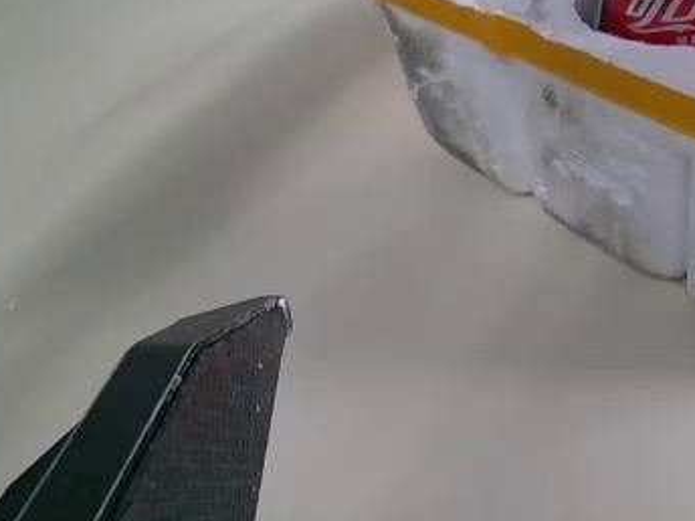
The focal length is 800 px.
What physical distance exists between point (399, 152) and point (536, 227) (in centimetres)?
9.3

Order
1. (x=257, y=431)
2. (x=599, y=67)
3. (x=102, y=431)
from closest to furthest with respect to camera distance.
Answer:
(x=102, y=431) → (x=257, y=431) → (x=599, y=67)

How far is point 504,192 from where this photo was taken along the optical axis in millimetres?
363

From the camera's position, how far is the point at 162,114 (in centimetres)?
48.3

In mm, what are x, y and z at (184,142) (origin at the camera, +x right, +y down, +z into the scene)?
(-89, -66, 458)

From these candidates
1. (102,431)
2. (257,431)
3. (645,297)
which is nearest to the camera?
(102,431)

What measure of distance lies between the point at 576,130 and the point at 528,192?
0.079 metres

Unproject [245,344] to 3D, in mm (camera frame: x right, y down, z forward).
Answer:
(-11, 10, 91)

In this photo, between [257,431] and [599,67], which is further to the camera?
[599,67]

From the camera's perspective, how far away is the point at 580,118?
0.275 metres

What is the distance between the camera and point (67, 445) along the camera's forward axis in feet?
0.227

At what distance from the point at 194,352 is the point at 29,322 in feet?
1.098

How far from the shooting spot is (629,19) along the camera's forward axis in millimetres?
254

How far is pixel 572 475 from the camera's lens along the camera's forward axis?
0.857 ft

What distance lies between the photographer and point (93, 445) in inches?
2.69

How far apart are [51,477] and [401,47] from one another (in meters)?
0.313

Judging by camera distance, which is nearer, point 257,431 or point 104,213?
point 257,431

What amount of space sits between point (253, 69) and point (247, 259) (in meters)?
0.164

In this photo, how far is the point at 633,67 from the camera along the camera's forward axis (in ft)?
0.788

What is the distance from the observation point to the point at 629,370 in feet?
0.926

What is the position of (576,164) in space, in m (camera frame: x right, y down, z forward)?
(0.087, -0.036, 0.295)

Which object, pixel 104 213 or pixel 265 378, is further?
pixel 104 213

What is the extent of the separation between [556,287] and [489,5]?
0.114 m
